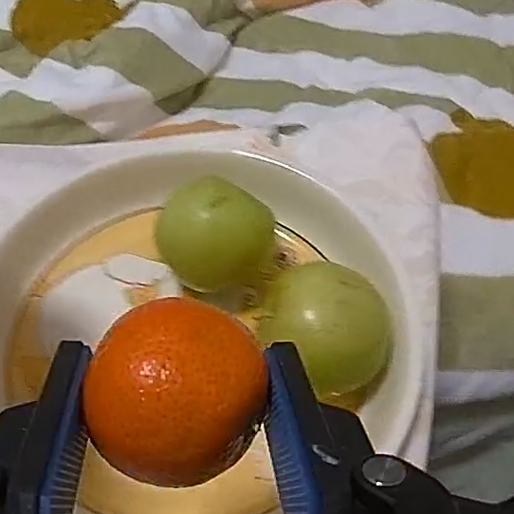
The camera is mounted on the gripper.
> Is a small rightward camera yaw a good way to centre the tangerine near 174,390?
no
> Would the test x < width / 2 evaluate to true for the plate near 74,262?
yes
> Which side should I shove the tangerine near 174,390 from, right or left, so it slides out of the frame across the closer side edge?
right
